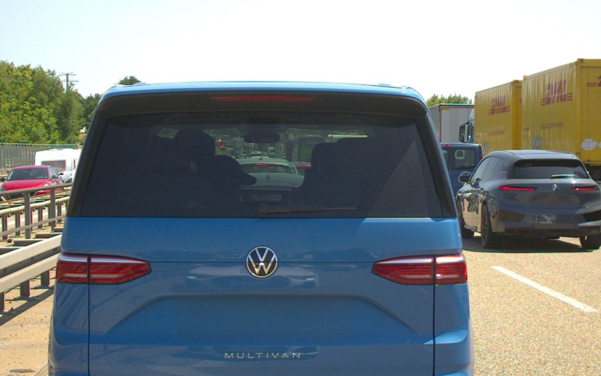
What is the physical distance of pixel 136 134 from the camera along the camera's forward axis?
19.2ft

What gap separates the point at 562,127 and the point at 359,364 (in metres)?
34.1

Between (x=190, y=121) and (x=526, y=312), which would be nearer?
(x=190, y=121)

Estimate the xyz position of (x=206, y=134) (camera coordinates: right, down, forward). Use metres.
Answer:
(-0.39, -0.22, 5.73)

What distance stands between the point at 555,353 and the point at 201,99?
627cm

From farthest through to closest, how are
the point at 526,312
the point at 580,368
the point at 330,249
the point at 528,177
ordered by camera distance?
the point at 528,177 > the point at 526,312 > the point at 580,368 > the point at 330,249

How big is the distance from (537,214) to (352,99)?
17.5m

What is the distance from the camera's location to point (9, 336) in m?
11.3

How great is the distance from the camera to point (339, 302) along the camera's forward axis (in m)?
5.64

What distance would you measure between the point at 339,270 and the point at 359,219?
22 centimetres

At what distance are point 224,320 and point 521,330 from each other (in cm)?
747

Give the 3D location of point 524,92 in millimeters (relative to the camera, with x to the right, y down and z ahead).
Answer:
(7129, -3026, 44612)

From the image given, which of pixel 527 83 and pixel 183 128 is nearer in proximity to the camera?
pixel 183 128

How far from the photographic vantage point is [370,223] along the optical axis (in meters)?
5.61

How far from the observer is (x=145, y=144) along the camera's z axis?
18.8 ft

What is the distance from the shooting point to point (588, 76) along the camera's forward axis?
35649 mm

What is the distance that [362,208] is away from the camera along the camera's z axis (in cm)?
574

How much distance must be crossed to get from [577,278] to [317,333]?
1339 centimetres

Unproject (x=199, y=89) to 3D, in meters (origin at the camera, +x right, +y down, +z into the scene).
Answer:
(-0.43, -0.42, 5.94)

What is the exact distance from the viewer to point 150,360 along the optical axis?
5.62 meters

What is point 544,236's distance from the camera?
23.2 meters

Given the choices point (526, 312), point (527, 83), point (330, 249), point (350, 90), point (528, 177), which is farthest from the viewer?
point (527, 83)

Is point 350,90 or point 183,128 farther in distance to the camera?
point 350,90
